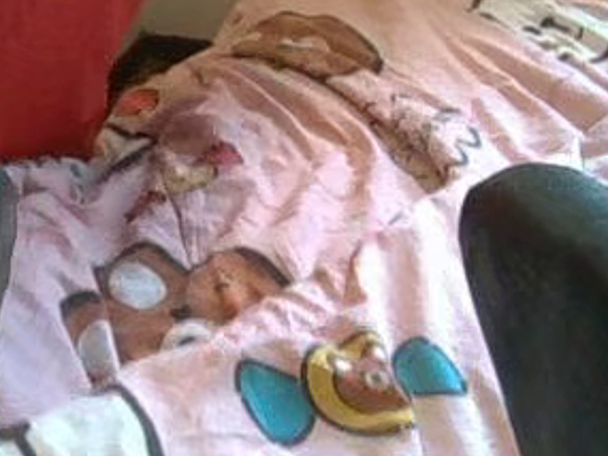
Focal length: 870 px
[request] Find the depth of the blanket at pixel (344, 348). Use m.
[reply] 0.522 metres
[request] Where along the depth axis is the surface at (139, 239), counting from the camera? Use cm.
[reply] 65.9 centimetres
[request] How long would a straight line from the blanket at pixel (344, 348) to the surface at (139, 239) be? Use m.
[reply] 0.212 metres
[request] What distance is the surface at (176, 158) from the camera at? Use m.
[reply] 0.765 metres
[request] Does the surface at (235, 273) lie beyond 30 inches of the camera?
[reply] No
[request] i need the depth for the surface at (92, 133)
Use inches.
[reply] 31.4 inches
